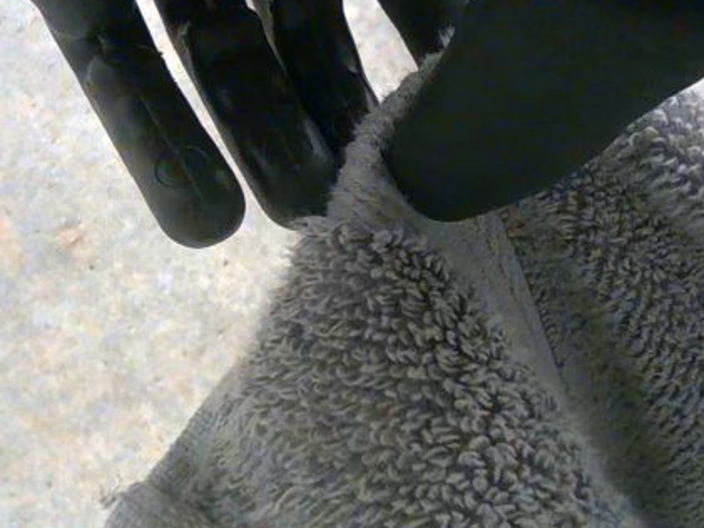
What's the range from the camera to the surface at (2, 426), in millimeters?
599 millimeters
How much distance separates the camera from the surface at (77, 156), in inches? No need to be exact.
25 inches
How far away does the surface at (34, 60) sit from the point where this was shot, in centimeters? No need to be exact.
62 centimeters
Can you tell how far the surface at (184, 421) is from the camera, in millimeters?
635 millimeters
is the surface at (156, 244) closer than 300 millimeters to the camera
Nope
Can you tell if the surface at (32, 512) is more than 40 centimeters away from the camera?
Yep
